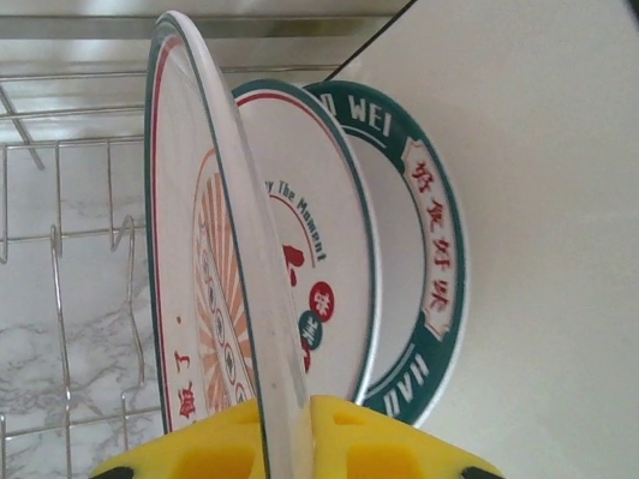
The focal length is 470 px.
Q: Work out whether the spot at pixel <416, 349> or the round white plate @ <218, 246> is the more distant one. Return JSON.
A: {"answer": "spot at pixel <416, 349>"}
Q: Seen from the camera, which is farther off, the large white square plate @ <560, 185> or the spot at pixel <479, 363>? Return JSON.
A: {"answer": "spot at pixel <479, 363>"}
Q: How much more remote from the camera is the spot at pixel <30, 28> than the spot at pixel <445, 271>? I need it in cm. Return JSON.
A: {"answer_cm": 4.4}
